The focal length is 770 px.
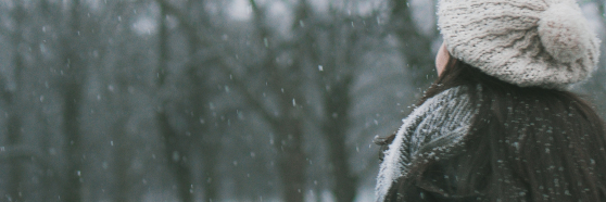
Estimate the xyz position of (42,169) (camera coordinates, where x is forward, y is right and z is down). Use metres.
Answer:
(23.47, -7.59, 2.06)

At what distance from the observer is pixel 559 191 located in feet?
4.40

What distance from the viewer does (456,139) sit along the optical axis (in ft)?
4.57

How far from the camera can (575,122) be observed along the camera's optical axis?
144cm

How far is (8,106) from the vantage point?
21.9 m

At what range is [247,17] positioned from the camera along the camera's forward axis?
17910 mm

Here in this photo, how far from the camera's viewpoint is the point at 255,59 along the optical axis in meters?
17.1

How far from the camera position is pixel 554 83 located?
1422 millimetres

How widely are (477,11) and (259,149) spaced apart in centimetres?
3055

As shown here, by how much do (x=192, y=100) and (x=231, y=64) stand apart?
376cm

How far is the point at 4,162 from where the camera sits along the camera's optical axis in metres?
22.0

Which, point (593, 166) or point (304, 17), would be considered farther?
point (304, 17)

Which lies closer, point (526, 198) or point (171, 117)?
point (526, 198)

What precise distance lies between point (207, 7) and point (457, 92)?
643 inches

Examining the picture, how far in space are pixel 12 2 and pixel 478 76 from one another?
2086 cm

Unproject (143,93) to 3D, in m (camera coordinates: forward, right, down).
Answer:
(19.74, -3.92, -0.16)

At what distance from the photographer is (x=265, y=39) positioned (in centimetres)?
1636

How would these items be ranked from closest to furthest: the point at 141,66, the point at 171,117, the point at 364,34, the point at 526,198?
the point at 526,198 < the point at 364,34 < the point at 141,66 < the point at 171,117

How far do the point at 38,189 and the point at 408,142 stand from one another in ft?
96.0

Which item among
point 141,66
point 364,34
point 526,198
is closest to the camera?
point 526,198

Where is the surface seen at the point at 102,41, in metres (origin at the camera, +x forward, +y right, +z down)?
(18.90, -4.69, -1.38)

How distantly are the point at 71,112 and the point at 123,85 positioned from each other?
14.9 feet

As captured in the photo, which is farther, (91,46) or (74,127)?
(74,127)
